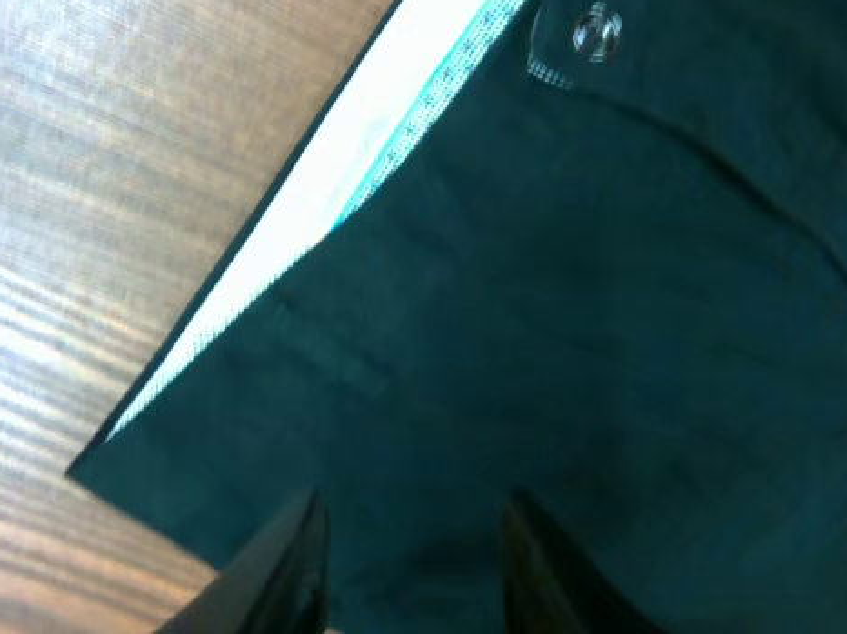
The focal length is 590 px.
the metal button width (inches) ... 0.6
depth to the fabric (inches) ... 8.4
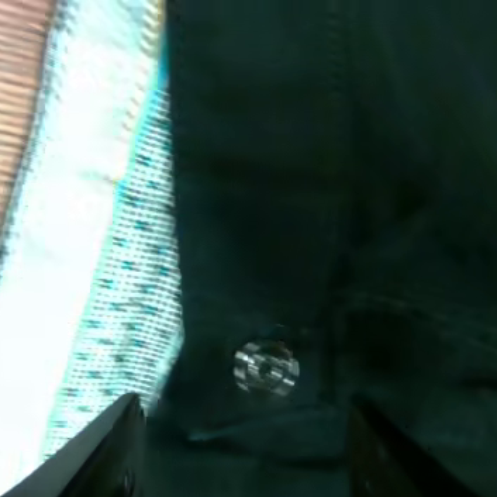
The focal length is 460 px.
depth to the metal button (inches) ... 4.9
